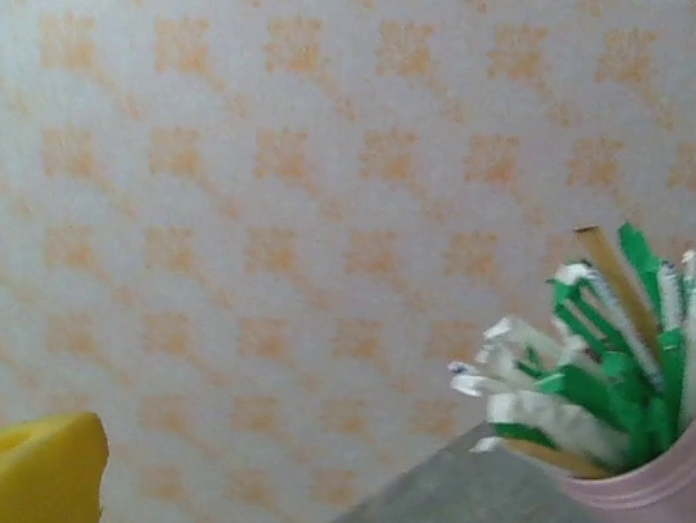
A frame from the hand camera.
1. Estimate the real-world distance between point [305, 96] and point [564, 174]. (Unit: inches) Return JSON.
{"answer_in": 9.5}
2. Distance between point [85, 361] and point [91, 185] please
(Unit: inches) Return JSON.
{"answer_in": 7.5}
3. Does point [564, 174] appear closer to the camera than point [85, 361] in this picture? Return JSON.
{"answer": true}
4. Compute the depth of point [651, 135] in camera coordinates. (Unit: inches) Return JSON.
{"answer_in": 20.1}
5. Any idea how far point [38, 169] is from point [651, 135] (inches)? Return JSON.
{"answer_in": 21.5}
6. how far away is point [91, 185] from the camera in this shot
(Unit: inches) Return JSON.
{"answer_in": 22.4}
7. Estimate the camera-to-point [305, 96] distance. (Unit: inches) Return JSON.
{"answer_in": 20.5}
